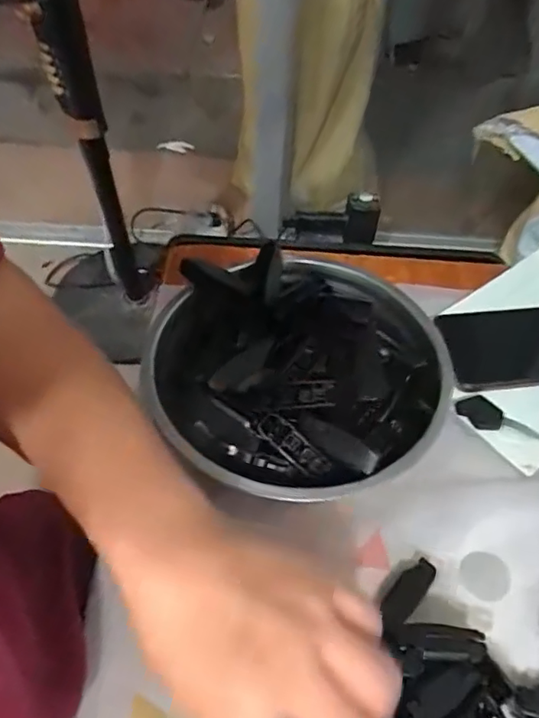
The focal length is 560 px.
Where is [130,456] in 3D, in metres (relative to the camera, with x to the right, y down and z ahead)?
(-0.065, 0.046, 0.266)

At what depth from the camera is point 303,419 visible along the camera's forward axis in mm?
332

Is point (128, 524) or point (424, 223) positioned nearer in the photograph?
point (128, 524)

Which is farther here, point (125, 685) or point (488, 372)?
point (488, 372)

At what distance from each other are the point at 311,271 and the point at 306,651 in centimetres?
29.1

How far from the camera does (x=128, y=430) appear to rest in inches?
10.86

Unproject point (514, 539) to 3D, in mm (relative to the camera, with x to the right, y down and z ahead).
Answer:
(163, 120, 360)

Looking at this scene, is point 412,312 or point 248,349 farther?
point 412,312

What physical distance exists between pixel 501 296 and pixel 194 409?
0.960 feet

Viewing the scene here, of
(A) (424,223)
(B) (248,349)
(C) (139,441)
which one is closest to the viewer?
(C) (139,441)

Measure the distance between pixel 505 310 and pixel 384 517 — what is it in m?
0.228

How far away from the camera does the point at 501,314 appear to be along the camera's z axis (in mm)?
470

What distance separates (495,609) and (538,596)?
0.096 feet

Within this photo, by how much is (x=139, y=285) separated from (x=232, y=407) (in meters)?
0.982

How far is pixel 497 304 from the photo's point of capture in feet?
1.559

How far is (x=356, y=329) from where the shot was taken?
0.388 metres

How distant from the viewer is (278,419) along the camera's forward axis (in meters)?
0.341

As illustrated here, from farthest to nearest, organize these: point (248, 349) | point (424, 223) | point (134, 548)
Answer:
1. point (424, 223)
2. point (248, 349)
3. point (134, 548)

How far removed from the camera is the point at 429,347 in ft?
1.270

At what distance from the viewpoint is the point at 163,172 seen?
171.4 cm

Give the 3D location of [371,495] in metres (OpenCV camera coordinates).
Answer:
(0.066, 0.089, 0.358)

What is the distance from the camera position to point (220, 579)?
0.223 metres

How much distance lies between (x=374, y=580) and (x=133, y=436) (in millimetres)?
175
